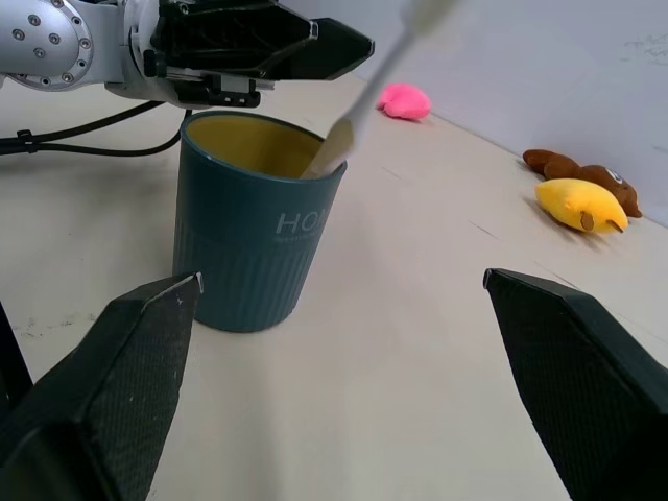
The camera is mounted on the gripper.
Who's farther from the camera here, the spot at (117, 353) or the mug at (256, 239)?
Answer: mug at (256, 239)
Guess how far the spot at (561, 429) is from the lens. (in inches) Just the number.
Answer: 2.8
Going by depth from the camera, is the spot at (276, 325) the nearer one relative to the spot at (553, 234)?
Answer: yes
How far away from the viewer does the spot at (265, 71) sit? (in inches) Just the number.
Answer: 8.0
